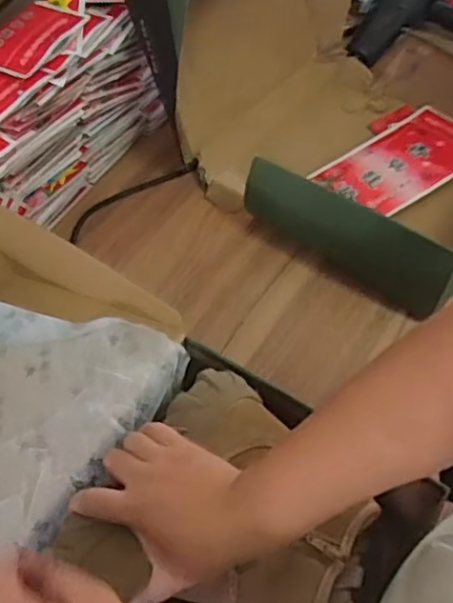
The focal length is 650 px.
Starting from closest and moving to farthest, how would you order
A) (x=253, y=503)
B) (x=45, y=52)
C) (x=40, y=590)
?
(x=40, y=590) → (x=253, y=503) → (x=45, y=52)

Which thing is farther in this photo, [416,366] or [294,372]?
[294,372]

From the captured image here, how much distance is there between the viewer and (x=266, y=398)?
57.0 centimetres

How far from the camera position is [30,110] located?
0.688 m

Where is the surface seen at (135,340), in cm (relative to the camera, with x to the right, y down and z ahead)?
(-8.4, 3.5, 59.8)

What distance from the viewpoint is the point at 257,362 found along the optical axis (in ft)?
2.443

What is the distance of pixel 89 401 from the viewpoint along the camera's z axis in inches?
22.01

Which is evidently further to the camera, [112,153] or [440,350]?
[112,153]

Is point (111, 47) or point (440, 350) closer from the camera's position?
point (440, 350)

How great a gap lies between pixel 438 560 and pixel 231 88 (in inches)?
24.60

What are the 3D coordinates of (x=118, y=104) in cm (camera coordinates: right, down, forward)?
(-14.1, -25.8, 82.5)

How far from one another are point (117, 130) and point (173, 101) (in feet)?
0.296

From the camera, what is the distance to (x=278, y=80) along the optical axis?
935 millimetres

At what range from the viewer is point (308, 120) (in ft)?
2.997

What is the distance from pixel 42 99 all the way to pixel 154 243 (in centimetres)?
23.0

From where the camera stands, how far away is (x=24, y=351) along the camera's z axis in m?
0.631

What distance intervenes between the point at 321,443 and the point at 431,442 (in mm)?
64

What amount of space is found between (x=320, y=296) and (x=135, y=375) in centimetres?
30.0

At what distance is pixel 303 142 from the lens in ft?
3.011

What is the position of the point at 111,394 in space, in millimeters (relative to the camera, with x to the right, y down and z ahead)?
(-100, 80, 561)

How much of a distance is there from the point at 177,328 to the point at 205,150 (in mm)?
376

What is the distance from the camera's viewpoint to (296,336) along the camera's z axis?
766mm

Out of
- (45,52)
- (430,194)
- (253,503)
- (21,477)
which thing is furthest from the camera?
(430,194)
